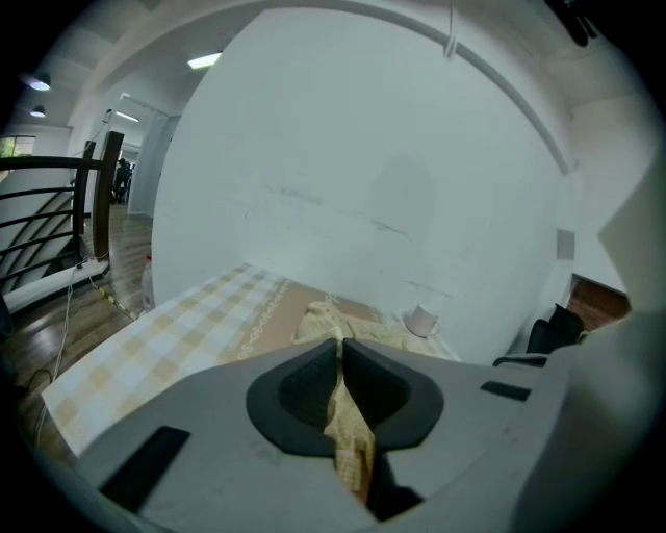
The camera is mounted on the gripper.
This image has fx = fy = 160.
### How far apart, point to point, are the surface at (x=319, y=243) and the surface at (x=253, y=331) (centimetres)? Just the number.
32.9

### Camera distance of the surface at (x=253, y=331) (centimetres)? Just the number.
27.0

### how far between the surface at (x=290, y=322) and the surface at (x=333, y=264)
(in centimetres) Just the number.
24.7

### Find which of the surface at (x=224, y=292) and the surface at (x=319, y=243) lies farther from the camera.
surface at (x=319, y=243)

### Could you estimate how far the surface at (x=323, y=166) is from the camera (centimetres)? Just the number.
44.5

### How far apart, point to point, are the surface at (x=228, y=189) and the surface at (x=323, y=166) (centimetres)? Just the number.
33.8

